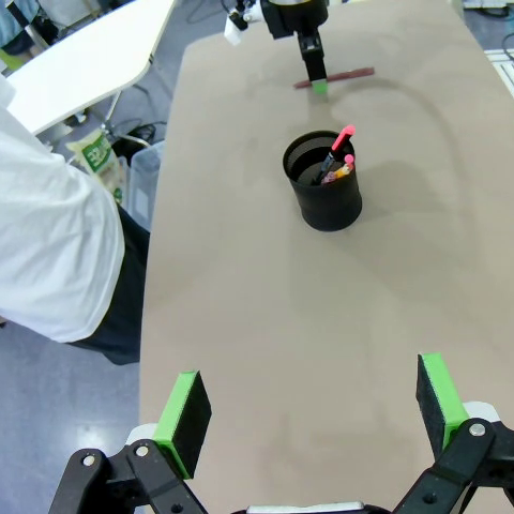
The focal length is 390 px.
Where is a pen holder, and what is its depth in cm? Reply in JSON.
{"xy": [331, 206], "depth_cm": 44.3}
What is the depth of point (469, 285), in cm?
42.9
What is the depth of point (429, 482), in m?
0.076
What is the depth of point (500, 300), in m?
0.413
